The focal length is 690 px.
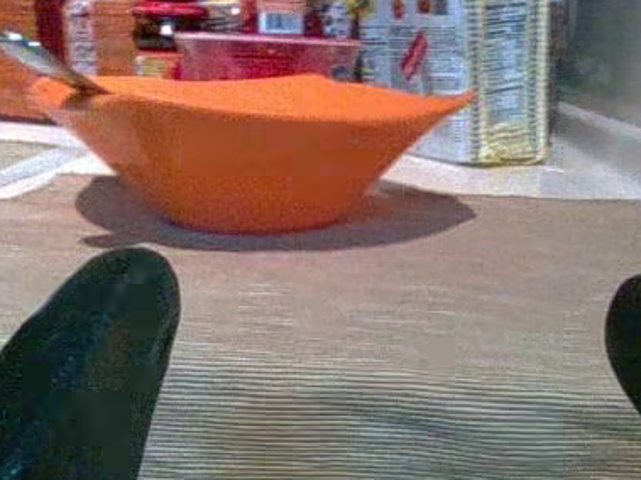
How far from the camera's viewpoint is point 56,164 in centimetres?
43.6

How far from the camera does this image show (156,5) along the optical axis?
53.2 cm

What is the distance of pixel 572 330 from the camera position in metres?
0.200

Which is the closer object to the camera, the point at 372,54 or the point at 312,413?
the point at 312,413

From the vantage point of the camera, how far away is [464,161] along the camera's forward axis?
483mm

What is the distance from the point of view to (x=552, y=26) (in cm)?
51.5

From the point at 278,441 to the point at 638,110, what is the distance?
1.281ft

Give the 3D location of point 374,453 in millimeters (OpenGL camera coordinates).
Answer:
(14, -54, -170)

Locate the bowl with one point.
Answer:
[247,147]

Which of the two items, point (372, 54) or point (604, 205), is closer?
point (604, 205)

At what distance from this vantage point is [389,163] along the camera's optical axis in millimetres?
279

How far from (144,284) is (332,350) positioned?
10.1 centimetres

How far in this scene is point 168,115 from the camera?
0.736ft

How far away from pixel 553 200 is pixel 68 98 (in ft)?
0.829

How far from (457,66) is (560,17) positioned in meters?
0.121

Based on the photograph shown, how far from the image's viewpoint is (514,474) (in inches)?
6.55

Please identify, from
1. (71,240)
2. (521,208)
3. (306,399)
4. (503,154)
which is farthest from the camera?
(503,154)

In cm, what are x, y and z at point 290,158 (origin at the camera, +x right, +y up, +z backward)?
(-1.1, 2.9, -24.6)
